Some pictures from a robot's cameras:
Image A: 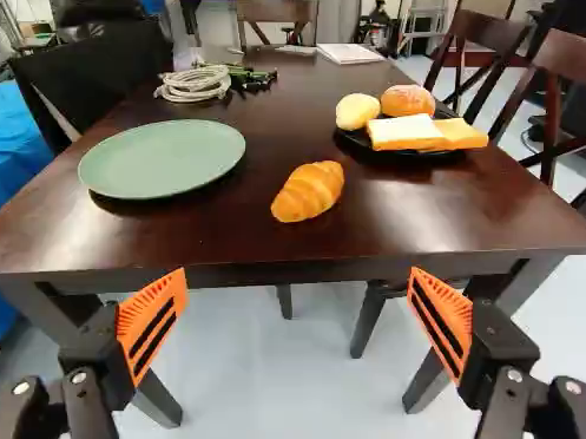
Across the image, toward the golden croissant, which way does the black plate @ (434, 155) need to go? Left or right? left
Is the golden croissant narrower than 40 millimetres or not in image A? no
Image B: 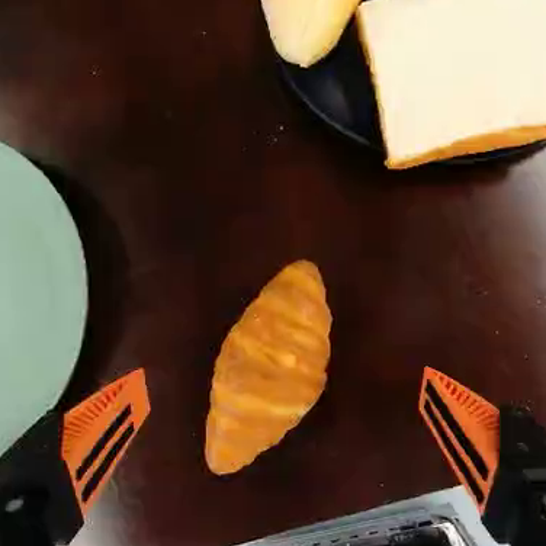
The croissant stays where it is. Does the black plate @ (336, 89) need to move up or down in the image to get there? down
